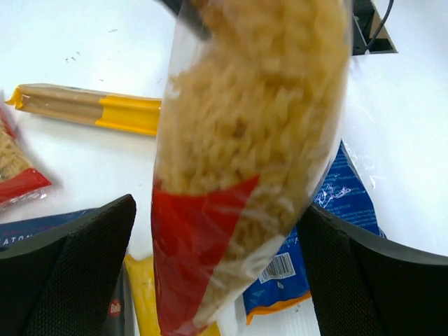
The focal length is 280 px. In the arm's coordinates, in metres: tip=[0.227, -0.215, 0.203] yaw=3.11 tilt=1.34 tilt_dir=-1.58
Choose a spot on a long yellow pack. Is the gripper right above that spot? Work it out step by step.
Long yellow pack: pixel (141, 271)
Spot straight below the gripper: (212, 201)
Gap right in the image ~ -0.097 m
Gap up in the image ~ -0.018 m
Image right, in the arm's axes = (cos(yaw), sin(yaw)) = (cos(3.11), sin(3.11)) = (-1.000, 0.032)
Image up, in the arm's axes = (-sin(yaw), cos(yaw)) = (-0.032, -1.000)
Move = gap right * image right + gap up * image up = -0.097 * (-1.000, 0.032) + (-0.018) * (-0.032, -1.000) = (0.098, 0.015) m
Goal = tip + move = (0.227, -0.215) + (0.098, 0.015) = (0.325, -0.200) m
Distance to move = sqrt(0.098**2 + 0.015**2) = 0.099 m
Lined up (within 0.02 m)? 0.099 >= 0.02, so no
